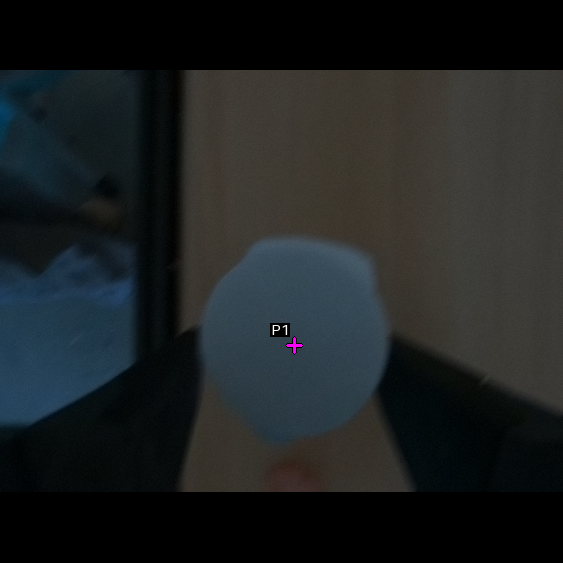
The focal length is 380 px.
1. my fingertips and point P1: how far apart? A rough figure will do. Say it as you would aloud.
four centimetres
